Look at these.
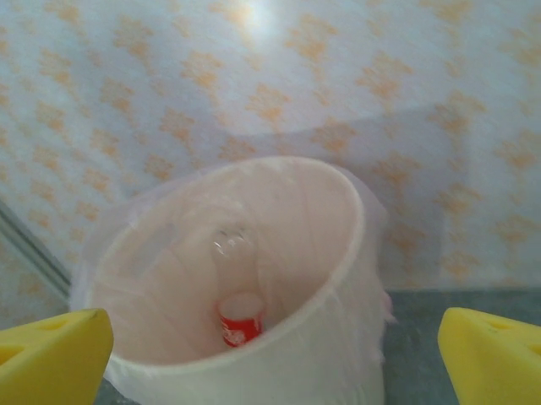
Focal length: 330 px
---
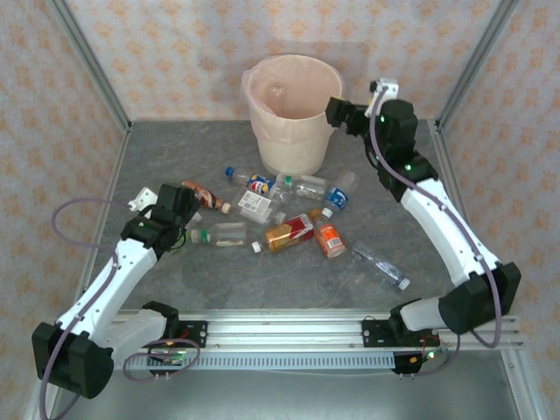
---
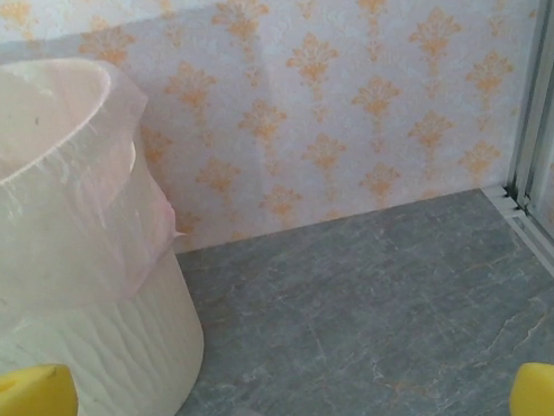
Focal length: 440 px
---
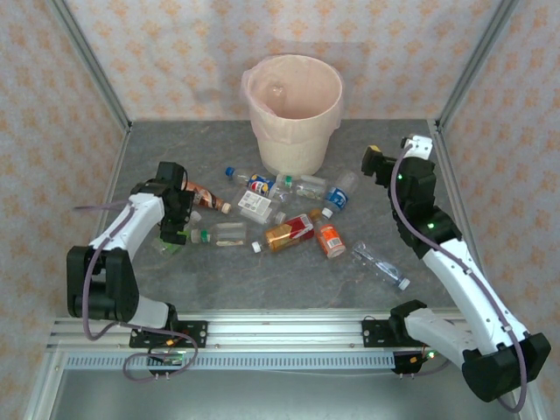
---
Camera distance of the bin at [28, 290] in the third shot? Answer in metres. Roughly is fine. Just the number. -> 0.26
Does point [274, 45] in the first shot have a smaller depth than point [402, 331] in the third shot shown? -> Yes
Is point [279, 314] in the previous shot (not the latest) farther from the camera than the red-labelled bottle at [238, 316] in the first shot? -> Yes
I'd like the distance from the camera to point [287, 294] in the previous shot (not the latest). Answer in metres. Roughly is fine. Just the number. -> 0.53
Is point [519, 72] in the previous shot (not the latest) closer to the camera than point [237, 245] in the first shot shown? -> No
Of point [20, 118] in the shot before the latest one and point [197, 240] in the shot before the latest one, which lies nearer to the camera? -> point [20, 118] in the shot before the latest one
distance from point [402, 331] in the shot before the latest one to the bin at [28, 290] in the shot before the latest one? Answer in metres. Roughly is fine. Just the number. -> 0.35
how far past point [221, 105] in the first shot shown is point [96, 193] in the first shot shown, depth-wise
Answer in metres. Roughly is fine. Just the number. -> 0.16
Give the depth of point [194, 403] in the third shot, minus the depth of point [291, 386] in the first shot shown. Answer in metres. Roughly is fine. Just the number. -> 0.22
